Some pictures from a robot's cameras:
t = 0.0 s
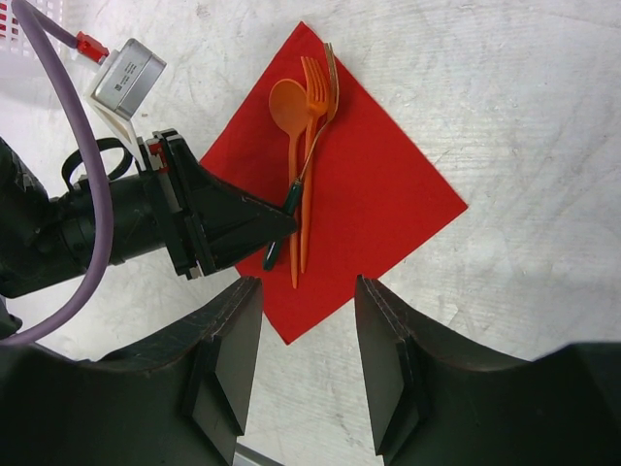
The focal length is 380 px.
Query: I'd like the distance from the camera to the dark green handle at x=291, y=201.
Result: Roughly 31.7 cm
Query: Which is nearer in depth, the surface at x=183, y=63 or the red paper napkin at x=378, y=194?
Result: The red paper napkin at x=378, y=194
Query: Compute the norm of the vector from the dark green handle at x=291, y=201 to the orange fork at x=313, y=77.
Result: Roughly 9.7 cm
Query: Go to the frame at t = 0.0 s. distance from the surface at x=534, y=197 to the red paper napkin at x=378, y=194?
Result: Roughly 10.5 cm
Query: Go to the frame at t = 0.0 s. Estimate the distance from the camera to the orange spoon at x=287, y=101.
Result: Roughly 31.5 cm
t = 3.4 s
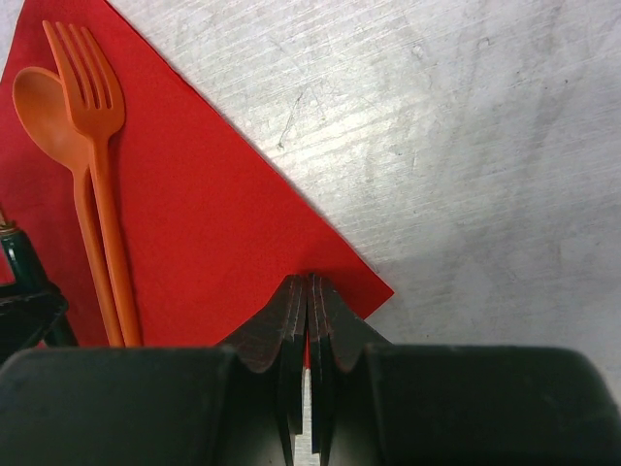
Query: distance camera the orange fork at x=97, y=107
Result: Roughly 15.5 cm
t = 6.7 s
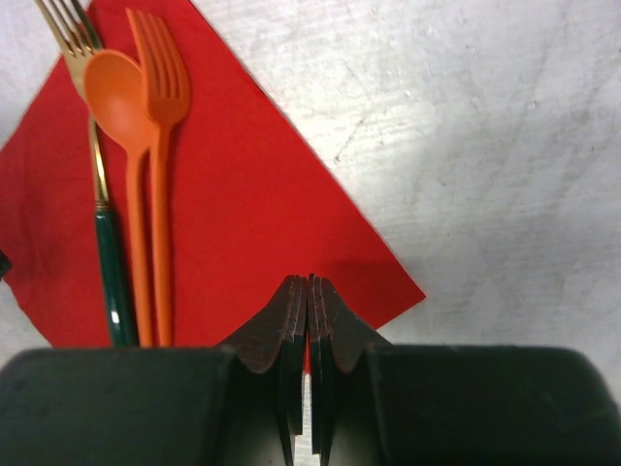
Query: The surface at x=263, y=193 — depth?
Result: Roughly 17.3 cm
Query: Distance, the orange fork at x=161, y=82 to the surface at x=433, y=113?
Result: Roughly 11.3 cm
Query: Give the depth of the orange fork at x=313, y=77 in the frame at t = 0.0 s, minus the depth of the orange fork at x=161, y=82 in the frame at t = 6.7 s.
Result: 13.1 cm
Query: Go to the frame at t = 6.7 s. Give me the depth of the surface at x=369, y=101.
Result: Roughly 15.3 cm
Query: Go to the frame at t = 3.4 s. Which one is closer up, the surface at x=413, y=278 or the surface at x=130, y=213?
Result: The surface at x=413, y=278
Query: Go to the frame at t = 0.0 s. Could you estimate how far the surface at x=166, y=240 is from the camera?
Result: Roughly 25.3 cm
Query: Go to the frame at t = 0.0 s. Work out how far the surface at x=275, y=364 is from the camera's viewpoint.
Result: Roughly 36.5 cm
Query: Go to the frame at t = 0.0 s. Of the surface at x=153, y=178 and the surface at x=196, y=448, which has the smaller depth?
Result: The surface at x=196, y=448
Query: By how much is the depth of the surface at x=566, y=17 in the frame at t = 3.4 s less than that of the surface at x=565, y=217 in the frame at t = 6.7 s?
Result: 3.4 cm
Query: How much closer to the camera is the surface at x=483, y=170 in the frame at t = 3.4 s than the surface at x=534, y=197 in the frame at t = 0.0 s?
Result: 12.0 cm
